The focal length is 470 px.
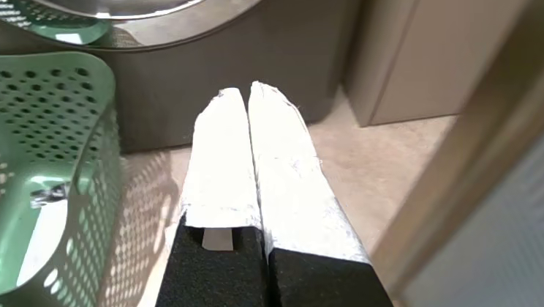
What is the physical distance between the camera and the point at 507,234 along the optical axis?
449mm

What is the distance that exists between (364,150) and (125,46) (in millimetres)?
521

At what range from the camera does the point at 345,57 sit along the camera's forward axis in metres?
0.87

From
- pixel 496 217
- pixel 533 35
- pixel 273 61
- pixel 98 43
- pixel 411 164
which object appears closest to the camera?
pixel 533 35

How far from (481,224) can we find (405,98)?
1.556 feet

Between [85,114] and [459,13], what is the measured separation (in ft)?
2.04

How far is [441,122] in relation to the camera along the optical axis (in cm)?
101.5

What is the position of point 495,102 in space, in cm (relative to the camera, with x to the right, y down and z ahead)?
(17.9, -4.2, 40.5)

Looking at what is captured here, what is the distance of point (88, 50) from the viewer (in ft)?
2.20

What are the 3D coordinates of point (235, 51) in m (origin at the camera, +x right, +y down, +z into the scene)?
(-0.058, -0.160, 0.732)

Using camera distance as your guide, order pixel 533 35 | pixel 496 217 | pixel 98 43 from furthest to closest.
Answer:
1. pixel 98 43
2. pixel 496 217
3. pixel 533 35

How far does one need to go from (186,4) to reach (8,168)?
1.563 feet

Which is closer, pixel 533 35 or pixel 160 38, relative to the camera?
pixel 533 35

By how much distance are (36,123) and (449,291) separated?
0.66 metres

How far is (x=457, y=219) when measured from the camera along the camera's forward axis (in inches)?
20.61

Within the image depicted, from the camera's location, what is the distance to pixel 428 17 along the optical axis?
29.51 inches

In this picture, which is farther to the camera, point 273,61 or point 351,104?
point 351,104

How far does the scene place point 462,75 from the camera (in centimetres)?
90.1

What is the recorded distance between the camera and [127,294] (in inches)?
30.34

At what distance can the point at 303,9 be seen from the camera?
2.300 feet

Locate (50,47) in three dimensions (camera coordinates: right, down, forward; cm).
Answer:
(-32.5, -15.5, 65.2)

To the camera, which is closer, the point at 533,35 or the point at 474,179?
the point at 533,35

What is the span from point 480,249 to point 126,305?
1.751ft
